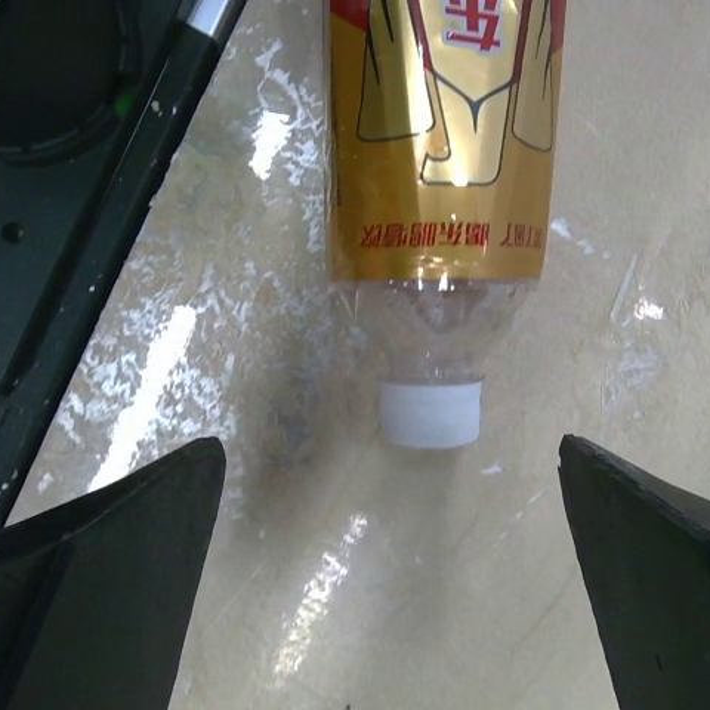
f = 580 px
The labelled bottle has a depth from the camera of 13.4 centimeters.
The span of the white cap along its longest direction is 2.9 centimeters.
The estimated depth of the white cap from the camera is 16.3 centimeters.
